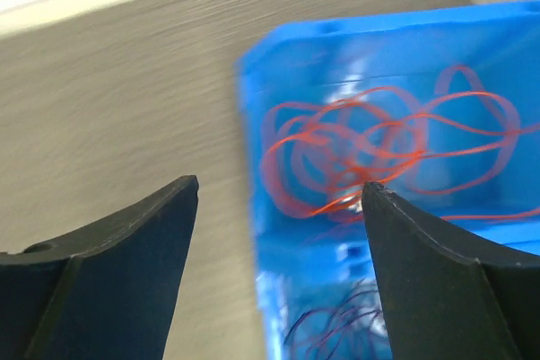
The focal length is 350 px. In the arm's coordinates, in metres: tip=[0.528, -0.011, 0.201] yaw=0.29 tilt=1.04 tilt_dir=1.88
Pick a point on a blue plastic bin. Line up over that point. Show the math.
Blue plastic bin: at (515, 43)
Spot straight below the gripper: (287, 197)
Gap right in the picture ≈ 0.176 m
Gap up in the picture ≈ 0.117 m
Picture right, in the arm's axes = (cos(yaw), sin(yaw)) = (cos(0.29), sin(0.29)) = (0.958, 0.286)
Picture up, in the arm's axes = (-sin(yaw), cos(yaw)) = (-0.286, 0.958)
Move = gap right × picture right + gap up × picture up = 0.176 × (0.958, 0.286) + 0.117 × (-0.286, 0.958) = (0.135, 0.162) m
Goal = tip + move = (0.528, -0.011) + (0.135, 0.162) = (0.663, 0.151) m
Length of the move = √(0.135² + 0.162²) = 0.211 m
Already lined up (within 0.02 m)? 0.211 ≥ 0.02, so no
